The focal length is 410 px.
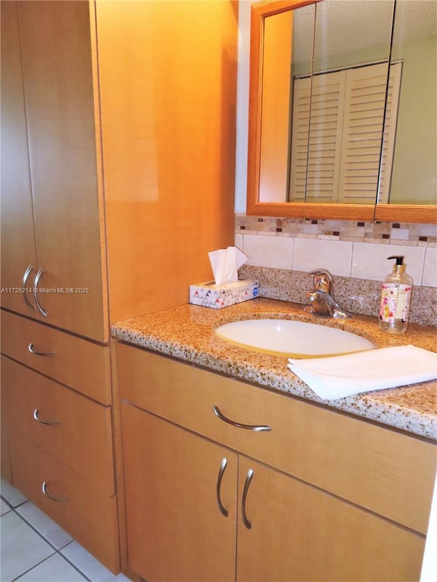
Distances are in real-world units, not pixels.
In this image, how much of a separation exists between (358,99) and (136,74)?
2.00 ft

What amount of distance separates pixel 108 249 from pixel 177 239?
0.26m

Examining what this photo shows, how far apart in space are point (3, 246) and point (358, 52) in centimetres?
126

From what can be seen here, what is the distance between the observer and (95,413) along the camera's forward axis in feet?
3.89

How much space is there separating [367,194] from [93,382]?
938 mm

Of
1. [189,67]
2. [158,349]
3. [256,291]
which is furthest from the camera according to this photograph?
[256,291]

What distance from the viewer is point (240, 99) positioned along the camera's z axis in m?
1.42

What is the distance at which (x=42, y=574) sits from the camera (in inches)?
52.9

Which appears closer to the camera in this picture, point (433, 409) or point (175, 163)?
point (433, 409)

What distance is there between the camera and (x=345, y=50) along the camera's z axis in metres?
1.14

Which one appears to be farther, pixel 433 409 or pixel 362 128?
pixel 362 128

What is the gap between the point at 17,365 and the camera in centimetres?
146

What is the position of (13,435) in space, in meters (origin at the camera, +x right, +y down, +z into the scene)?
(-0.80, 0.56, 1.58)

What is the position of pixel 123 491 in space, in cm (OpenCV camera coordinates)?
(-29, 61, 123)

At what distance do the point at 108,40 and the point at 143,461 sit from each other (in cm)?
111

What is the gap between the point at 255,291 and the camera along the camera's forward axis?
144cm

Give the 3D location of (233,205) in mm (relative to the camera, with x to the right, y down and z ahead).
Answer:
(57, -315, 1495)

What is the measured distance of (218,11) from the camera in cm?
129

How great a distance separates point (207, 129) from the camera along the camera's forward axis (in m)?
1.32

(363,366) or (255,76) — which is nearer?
(363,366)

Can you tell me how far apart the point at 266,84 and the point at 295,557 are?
50.9 inches

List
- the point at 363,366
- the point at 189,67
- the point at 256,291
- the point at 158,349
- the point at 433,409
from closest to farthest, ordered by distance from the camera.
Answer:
the point at 433,409 < the point at 363,366 < the point at 158,349 < the point at 189,67 < the point at 256,291

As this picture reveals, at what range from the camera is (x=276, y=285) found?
1418 millimetres
